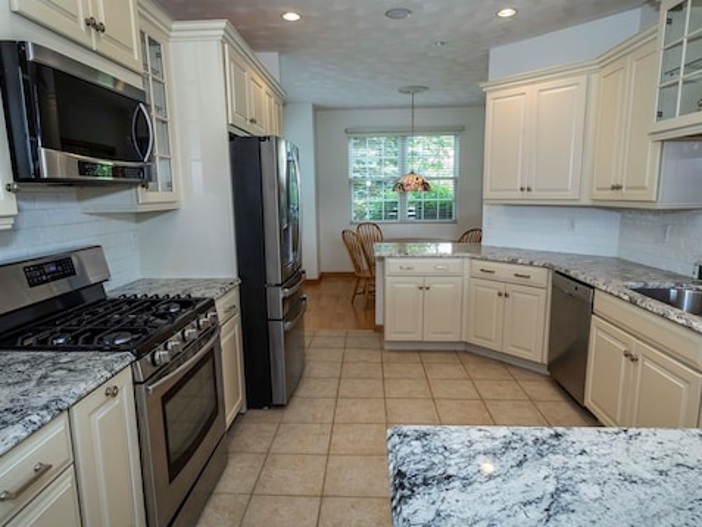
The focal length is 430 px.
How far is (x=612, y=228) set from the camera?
3.46 m

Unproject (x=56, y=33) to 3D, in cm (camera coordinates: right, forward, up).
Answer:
(-97, 143, 76)

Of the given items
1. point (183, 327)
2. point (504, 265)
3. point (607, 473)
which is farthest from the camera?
point (504, 265)

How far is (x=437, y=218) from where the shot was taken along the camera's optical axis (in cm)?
735

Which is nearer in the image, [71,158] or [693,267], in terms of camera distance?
[71,158]

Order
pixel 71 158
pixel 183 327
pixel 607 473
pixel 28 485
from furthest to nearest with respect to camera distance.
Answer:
1. pixel 183 327
2. pixel 71 158
3. pixel 28 485
4. pixel 607 473

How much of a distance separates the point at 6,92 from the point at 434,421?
2570 millimetres

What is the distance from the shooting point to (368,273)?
220 inches

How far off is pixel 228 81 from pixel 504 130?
232cm

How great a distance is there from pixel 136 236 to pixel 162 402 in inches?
54.8

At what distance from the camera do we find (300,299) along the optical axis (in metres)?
3.17

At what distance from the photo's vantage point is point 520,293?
3.34 meters

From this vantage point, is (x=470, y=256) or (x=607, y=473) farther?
(x=470, y=256)

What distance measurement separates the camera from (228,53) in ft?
8.34

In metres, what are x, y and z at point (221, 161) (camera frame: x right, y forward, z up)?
(-0.77, 2.55, 0.60)

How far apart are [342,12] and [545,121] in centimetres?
175

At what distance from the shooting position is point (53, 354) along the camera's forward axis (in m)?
1.41

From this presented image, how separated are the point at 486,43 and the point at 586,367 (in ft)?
9.23

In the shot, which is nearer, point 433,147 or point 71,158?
point 71,158

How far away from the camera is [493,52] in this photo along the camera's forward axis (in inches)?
154

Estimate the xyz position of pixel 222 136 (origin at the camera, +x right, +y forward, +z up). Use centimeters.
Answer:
(-75, 253, 74)

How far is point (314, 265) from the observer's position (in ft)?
22.7

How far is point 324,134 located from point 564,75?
14.8 feet
